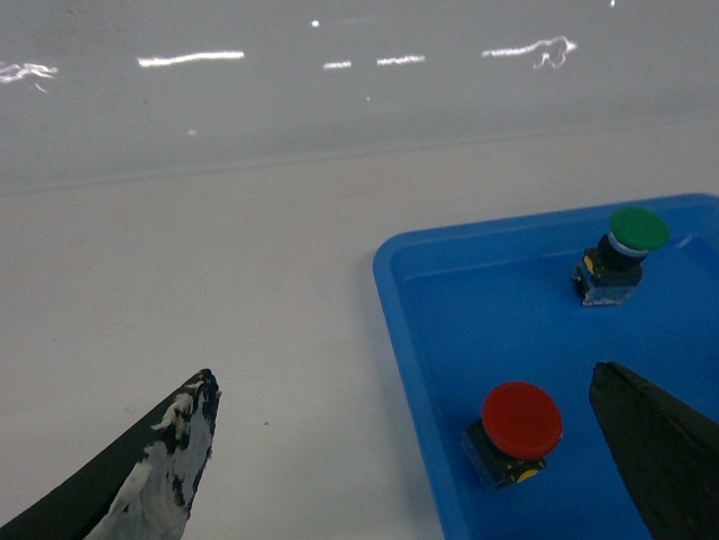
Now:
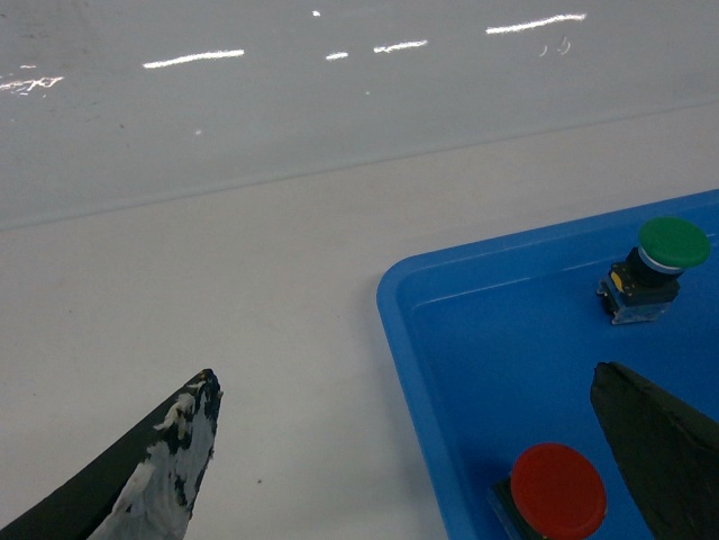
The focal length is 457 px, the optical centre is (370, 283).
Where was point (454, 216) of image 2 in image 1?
[447, 204]
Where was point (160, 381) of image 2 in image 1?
[169, 331]
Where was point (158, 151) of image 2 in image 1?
[177, 127]
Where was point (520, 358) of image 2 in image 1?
[499, 329]
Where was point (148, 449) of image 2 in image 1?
on the gripper
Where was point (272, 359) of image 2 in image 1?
[274, 317]
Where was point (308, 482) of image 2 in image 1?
[302, 422]
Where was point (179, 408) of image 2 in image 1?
on the gripper
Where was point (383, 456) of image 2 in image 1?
[371, 404]
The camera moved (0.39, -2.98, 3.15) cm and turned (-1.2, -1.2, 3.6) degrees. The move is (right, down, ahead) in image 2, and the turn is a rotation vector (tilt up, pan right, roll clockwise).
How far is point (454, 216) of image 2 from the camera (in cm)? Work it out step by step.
Match in image 1: (447, 204)
Lens distortion: small
Without the rotation = (447, 204) rotated by (1.2, 1.2, -3.6) degrees = (452, 189)
Parallax in y = 189 - 216 = -27 px
Pixels from centre = 189 - 283 = -94 px
Depth = (focal length * move down - pixels from centre * move ahead) / parallax = (457 * (-2.98) - (-94) * 3.15) / (-27) = (-1361.86 - (-296.1)) / (-27) = -1065.76 / (-27) = 39.5 cm
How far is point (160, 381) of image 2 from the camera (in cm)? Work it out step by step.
Match in image 1: (169, 331)
Lens distortion: small
Without the rotation = (169, 331) rotated by (1.2, 1.2, -3.6) degrees = (184, 333)
Parallax in y = 333 - 381 = -48 px
Pixels from centre = 333 - 283 = 50 px
Depth = (focal length * move down - pixels from centre * move ahead) / parallax = (457 * (-2.98) - 50 * 3.15) / (-48) = (-1361.86 - 157.5) / (-48) = -1519.36 / (-48) = 31.7 cm
